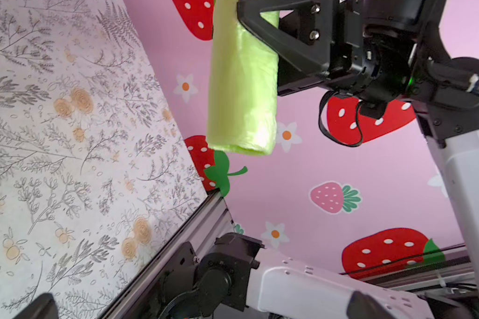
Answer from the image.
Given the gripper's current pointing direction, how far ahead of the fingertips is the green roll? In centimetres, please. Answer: That'd be 17.0cm.
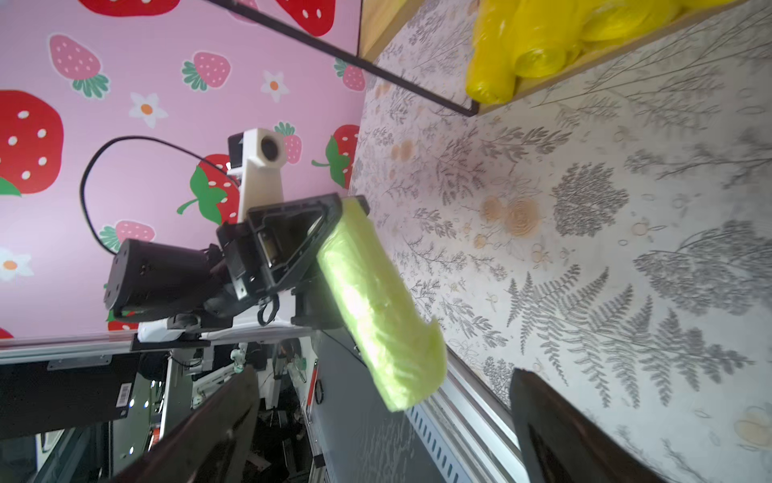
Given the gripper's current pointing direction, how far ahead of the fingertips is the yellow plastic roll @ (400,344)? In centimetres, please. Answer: That'd be 6.1cm.
